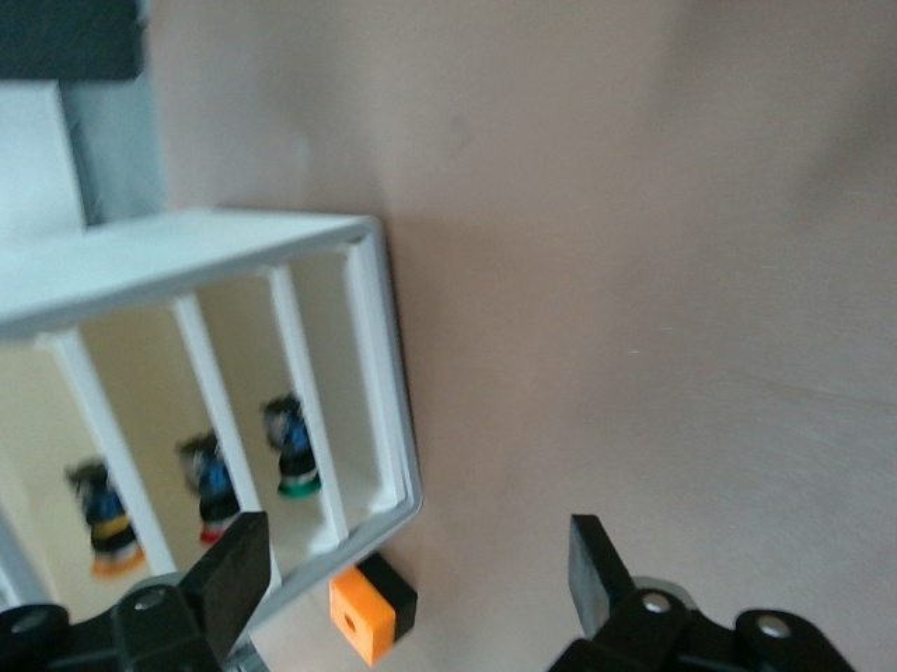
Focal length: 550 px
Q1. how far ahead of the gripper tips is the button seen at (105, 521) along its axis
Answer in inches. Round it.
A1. 7

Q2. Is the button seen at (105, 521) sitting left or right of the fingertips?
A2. left

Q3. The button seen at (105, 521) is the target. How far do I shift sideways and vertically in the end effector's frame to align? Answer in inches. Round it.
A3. left by 9, then down by 3

